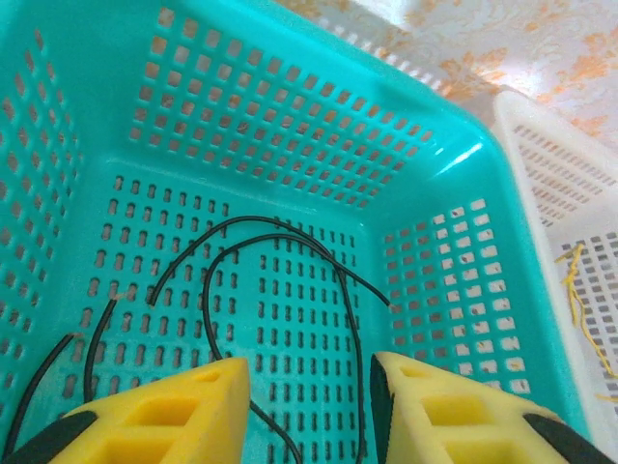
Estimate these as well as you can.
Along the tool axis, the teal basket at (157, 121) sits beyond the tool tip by 14cm.
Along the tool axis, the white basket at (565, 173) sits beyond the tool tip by 28cm.
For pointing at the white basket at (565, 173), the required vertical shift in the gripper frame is down.
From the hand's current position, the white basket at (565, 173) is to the right.
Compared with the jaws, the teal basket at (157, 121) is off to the left.
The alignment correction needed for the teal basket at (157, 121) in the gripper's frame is 8cm to the left and 4cm up.
